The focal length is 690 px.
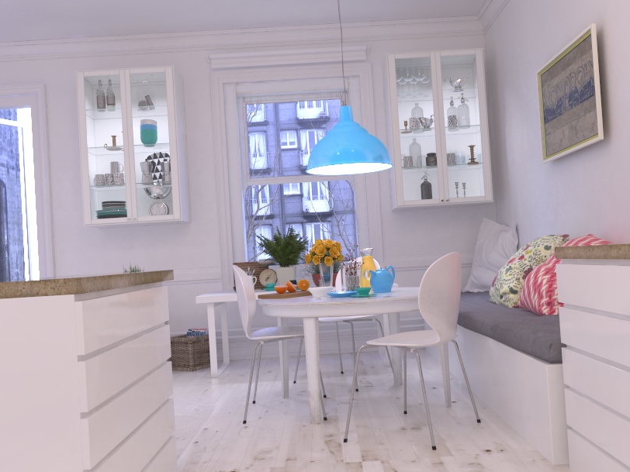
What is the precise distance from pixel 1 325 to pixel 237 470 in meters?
1.30

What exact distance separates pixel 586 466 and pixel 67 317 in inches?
71.6

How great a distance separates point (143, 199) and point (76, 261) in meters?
0.95

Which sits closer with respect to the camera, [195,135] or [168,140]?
[168,140]

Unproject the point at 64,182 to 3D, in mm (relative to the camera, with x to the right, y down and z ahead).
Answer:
(-2234, -478, 6202)

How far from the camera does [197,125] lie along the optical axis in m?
6.20

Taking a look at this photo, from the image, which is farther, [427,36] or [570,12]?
[427,36]

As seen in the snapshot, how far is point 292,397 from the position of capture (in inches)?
167

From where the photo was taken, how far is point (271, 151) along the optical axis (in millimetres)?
6338

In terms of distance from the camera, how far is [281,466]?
2859 millimetres

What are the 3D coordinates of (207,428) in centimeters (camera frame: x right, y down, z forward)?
(-56, 101, 359)

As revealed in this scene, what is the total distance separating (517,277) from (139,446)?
2599 mm

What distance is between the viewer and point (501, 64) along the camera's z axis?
571 cm

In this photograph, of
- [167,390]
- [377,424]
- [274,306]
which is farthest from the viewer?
[274,306]

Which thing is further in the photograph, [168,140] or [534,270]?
[168,140]

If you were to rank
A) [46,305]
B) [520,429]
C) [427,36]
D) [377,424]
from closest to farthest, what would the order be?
[46,305] → [520,429] → [377,424] → [427,36]

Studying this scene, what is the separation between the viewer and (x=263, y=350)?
20.1 ft

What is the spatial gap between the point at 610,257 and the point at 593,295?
21cm

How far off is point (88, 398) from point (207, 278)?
4260 millimetres

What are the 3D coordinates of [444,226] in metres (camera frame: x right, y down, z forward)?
(1.17, -0.08, 6.15)

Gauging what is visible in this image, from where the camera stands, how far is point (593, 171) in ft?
12.9

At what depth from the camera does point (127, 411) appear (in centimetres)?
225

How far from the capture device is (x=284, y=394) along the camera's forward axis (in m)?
4.25
